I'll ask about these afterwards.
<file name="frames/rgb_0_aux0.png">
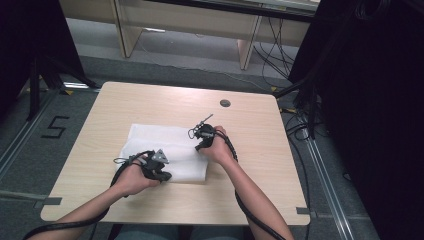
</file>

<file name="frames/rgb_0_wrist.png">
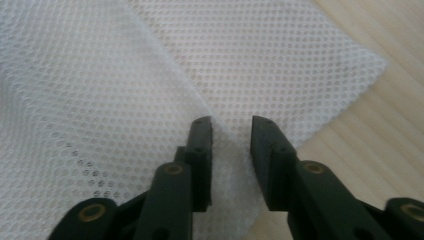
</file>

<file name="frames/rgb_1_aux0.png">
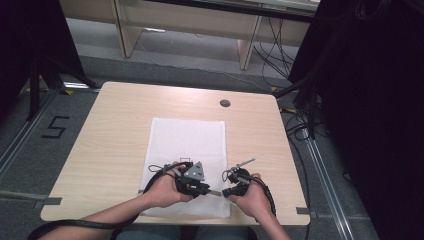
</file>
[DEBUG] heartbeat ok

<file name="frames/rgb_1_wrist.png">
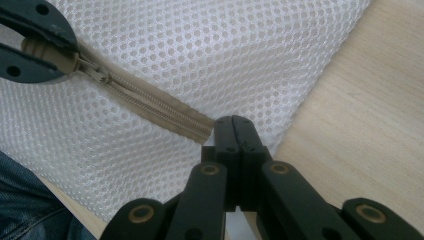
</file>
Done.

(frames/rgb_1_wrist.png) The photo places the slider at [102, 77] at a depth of 118mm.
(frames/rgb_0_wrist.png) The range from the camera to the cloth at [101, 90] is 117mm.
